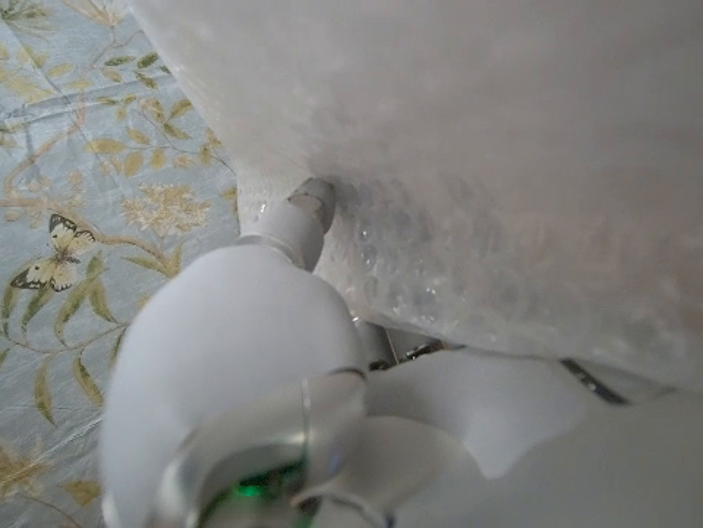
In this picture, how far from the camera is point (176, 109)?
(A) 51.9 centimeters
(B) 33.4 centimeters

A

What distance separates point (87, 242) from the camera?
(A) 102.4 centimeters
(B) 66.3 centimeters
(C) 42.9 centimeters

C

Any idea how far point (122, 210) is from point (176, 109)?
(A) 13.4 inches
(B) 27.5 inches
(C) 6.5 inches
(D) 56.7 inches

C

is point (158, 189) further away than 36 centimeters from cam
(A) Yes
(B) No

A

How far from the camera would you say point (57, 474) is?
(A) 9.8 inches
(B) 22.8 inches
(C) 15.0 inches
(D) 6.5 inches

C

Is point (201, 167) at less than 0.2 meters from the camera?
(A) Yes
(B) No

B

